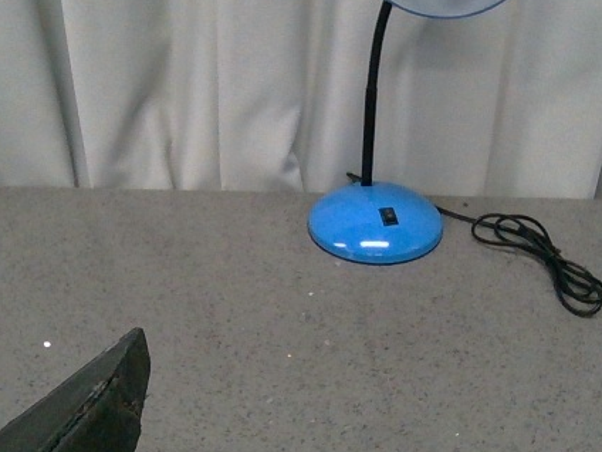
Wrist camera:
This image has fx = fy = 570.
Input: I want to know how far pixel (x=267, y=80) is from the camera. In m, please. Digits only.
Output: 0.594
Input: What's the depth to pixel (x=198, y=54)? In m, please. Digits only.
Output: 0.611
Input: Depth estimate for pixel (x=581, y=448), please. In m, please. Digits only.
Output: 0.362
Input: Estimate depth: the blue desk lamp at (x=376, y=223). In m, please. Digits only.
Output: 0.558
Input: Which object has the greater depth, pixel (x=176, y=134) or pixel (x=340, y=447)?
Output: pixel (x=176, y=134)
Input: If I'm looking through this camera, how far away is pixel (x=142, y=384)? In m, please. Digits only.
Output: 0.098
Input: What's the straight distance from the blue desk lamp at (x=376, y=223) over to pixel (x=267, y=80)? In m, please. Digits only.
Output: 0.190
